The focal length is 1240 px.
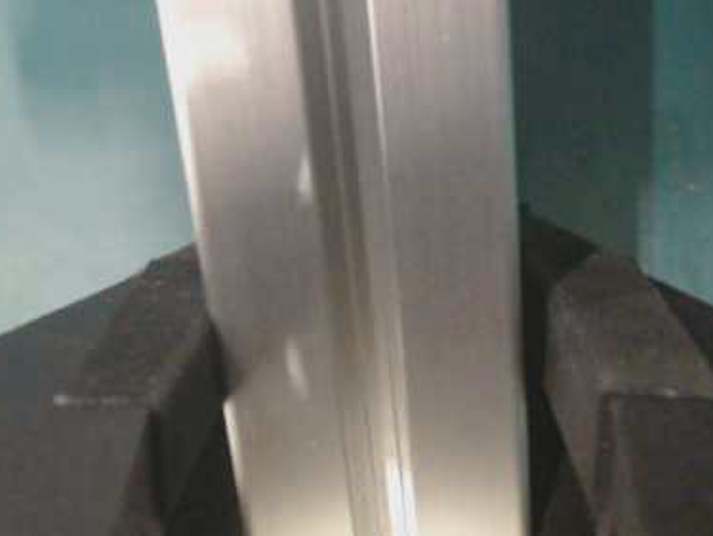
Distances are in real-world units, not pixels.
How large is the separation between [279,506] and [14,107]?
68 mm

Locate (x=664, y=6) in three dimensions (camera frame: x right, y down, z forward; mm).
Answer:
(39, -33, 155)

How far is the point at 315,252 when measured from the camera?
0.386 ft

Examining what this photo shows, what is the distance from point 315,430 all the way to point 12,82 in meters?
0.068

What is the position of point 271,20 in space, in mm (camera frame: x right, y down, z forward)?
(-8, -22, 110)

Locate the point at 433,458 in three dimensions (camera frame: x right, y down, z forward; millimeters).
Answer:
(8, 19, 126)

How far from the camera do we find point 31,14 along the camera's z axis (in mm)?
157

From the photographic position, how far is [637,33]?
157 millimetres

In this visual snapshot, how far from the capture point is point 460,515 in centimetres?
12.8

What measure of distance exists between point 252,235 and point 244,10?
21mm

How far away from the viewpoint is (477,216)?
11.7 cm

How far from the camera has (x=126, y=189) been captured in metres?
0.168

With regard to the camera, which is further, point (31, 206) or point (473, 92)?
point (31, 206)

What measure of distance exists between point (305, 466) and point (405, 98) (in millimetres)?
39

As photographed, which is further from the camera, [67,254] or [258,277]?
[67,254]

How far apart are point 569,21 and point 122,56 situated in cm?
5.7

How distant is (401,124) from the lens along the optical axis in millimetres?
114

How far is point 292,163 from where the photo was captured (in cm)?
11.4

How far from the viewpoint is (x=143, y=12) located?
0.513 ft

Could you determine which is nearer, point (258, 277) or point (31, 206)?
point (258, 277)
